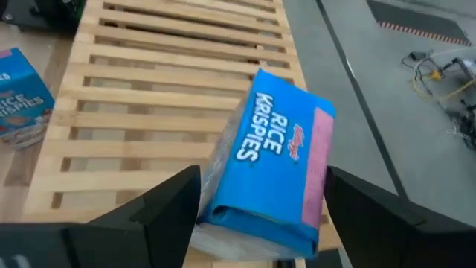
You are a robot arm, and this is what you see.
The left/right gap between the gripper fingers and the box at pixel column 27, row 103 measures 26.3 cm to the left.
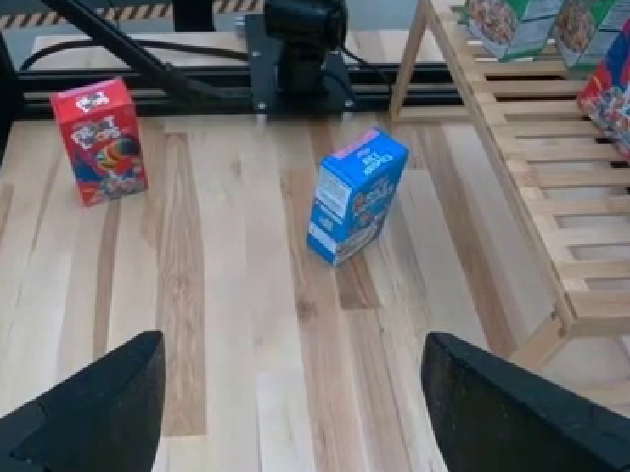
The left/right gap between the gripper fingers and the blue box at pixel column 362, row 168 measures 9.3 cm to the right.
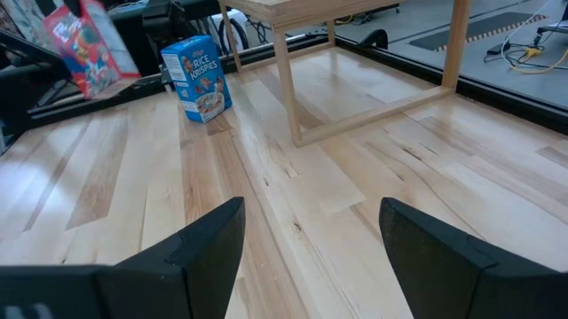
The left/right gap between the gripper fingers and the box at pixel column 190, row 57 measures 15.7 cm to the left.
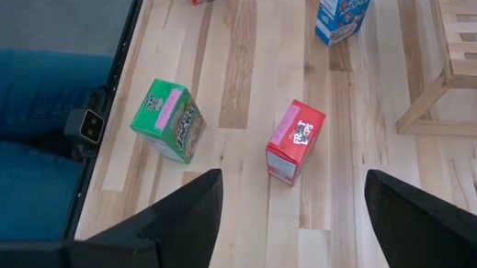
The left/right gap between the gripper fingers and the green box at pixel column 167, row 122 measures 13.2 cm to the left.
